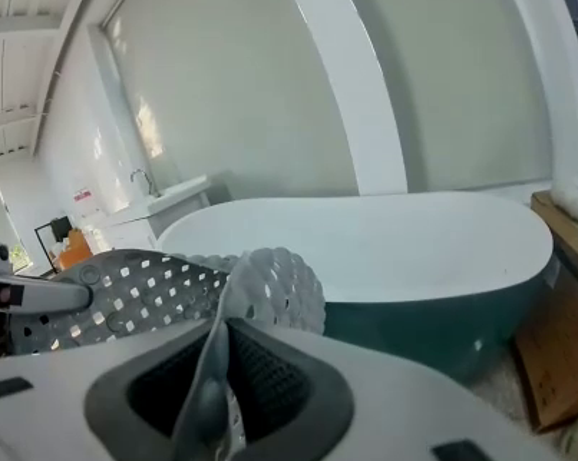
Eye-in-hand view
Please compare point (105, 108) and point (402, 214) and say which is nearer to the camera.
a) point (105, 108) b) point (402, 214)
b
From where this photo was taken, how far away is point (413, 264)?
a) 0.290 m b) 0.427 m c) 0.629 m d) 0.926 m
d
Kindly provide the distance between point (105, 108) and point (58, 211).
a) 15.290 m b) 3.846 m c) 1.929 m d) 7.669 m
b
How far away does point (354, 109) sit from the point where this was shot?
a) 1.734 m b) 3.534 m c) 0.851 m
c
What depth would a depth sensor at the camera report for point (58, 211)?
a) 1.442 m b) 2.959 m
b
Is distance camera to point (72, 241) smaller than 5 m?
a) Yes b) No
a
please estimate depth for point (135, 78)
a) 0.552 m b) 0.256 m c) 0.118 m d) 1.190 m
d
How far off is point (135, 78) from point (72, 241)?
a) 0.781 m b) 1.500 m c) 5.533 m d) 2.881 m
d
